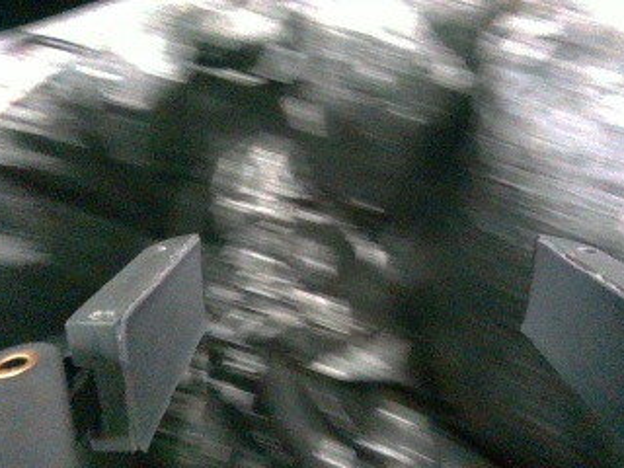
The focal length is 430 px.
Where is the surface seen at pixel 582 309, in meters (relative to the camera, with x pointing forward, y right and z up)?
(0.077, 0.050, -0.014)

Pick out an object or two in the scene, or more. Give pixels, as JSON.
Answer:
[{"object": "blurred glossy bag", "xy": [334, 176]}]

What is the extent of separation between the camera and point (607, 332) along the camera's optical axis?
0.071 m

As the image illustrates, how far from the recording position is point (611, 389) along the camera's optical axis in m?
0.070

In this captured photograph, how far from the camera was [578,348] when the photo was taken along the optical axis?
78 millimetres

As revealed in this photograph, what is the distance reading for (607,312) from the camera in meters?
0.071

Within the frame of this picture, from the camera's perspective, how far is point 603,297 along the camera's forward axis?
0.234 feet

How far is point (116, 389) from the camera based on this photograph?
66 mm

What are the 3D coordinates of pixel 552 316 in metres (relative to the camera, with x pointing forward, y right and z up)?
(0.086, 0.050, -0.017)

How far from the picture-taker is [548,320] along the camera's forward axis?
87 millimetres

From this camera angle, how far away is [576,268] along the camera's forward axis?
7.9 centimetres
